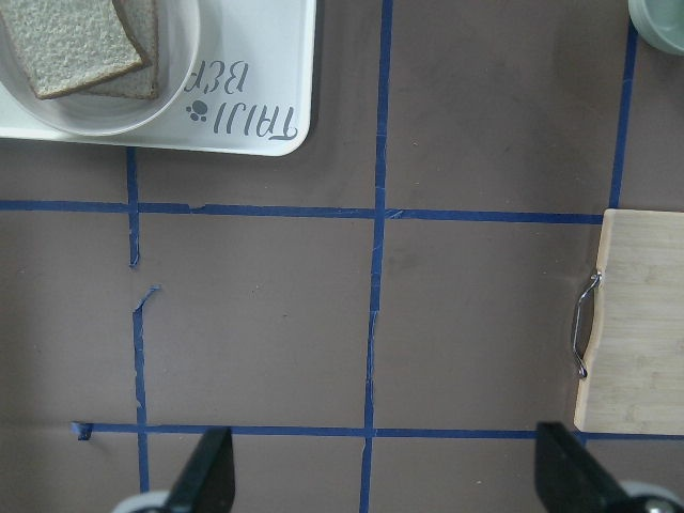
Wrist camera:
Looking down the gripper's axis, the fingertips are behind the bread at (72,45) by 29 cm.
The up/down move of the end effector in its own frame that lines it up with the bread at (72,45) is 21 cm up.
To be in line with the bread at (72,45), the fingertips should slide 25 cm left.
